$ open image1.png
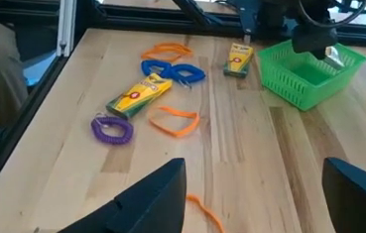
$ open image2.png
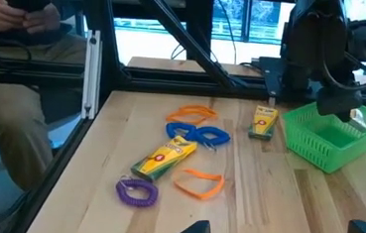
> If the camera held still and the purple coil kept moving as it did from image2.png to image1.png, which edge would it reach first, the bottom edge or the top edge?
The top edge.
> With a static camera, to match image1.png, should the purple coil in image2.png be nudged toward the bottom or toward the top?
Toward the top.
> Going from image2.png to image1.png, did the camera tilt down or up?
Down.
